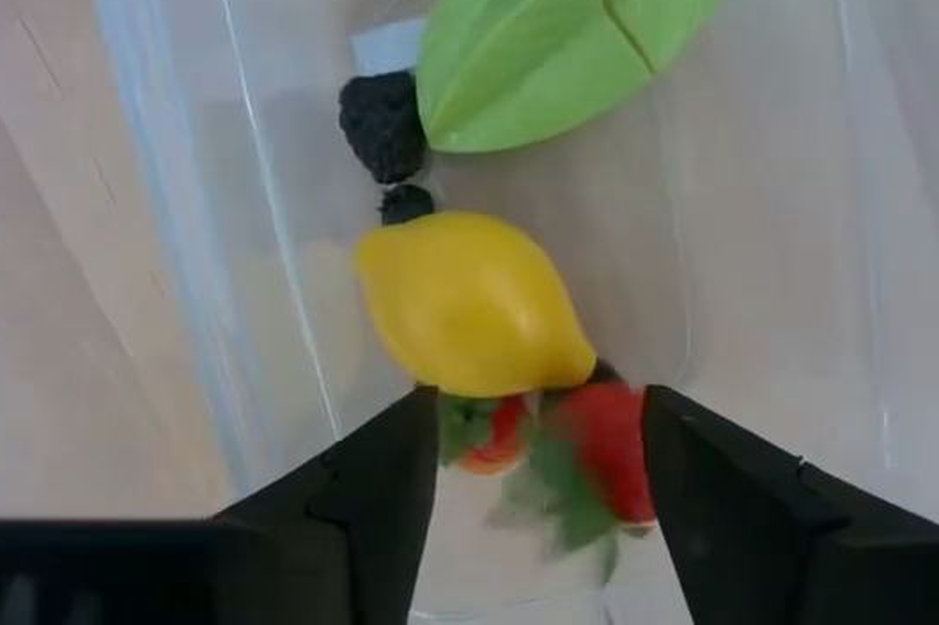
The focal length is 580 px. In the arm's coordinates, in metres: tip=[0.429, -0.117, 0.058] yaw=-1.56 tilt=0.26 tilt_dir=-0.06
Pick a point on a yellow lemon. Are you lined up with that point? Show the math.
Yellow lemon: pixel (472, 307)
Spot straight below the gripper: (536, 389)
Error right in the image ≈ -0.015 m
Error up in the image ≈ 0.019 m
Image right, in the arm's axes = (cos(yaw), sin(yaw)) = (cos(-1.56), sin(-1.56)) = (0.011, -1.000)
Image up, in the arm's axes = (-sin(yaw), cos(yaw)) = (1.000, 0.011)
Move = error right × image right + error up × image up = -0.015 × (0.011, -1.000) + 0.019 × (1.000, 0.011) = (0.019, 0.015) m
Goal = tip + move = (0.429, -0.117) + (0.019, 0.015) = (0.448, -0.102) m
Distance to move = √(0.019² + 0.015²) = 0.024 m
Lined up (within 0.02 m)? 0.024 ≥ 0.02, so no
